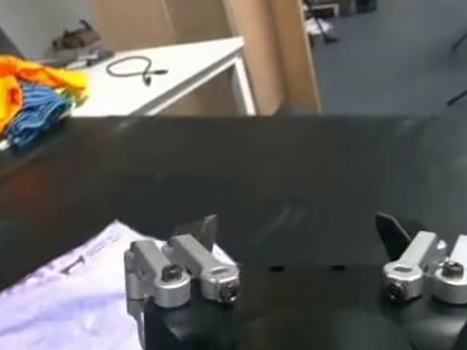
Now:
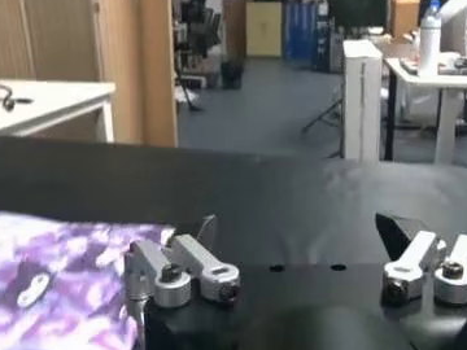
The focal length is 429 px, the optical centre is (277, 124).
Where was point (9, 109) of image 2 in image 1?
[148, 83]
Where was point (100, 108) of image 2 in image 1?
[232, 65]
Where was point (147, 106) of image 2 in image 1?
[282, 48]
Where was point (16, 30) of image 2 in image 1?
out of view
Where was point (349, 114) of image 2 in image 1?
out of view
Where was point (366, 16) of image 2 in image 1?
out of view
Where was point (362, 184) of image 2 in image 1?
out of view
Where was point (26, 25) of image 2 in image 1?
out of view
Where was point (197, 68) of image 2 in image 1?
out of view
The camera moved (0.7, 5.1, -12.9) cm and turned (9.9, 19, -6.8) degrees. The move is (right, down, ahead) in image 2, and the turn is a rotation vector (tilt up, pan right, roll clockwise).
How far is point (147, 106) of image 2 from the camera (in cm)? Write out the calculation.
Match in image 1: (282, 48)
Lens distortion: small
Corrected for the turn = (282, 48) rotated by (-9.9, -19, 6.8) degrees = (141, 114)
Parallax in y = 114 - 106 = 8 px, too small to triangulate
Depth ≈ 257.6 cm
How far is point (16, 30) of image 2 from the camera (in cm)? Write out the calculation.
Match in image 1: out of view, so can't triangulate
Depth ≈ 217.9 cm
